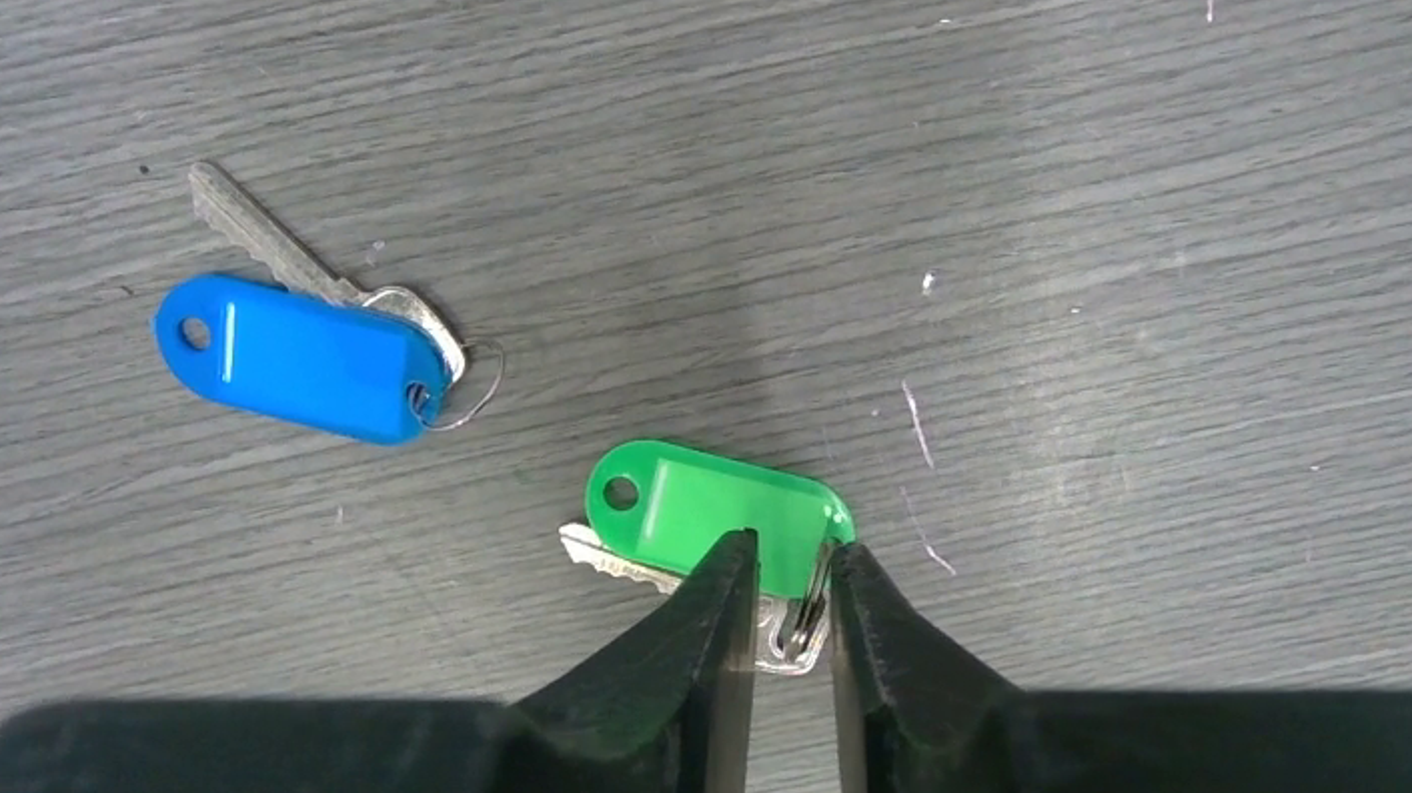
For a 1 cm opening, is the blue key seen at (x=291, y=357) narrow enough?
No
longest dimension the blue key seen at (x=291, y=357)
Around 4.8 cm
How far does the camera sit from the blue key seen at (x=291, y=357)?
Around 14.2 cm
